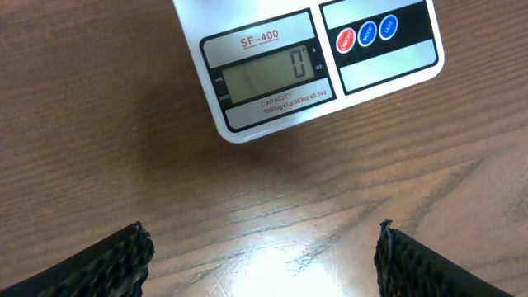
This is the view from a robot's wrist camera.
### up or down in the cam view to aim at the display at pixel (281, 69)
Up.

### To center the scale at pixel (299, 58) on the gripper's axis, what sideways and vertical motion is required (cm)?
Right 2.1cm / up 5.1cm.

### Along the direction of approach, how far does the scale at pixel (299, 58) lie ahead of the tips (cm)?
About 9.4cm.

### What is the forward (approach-axis) distance from the jaw tips to the display at pixel (281, 69) (cm)?
About 9.0cm.

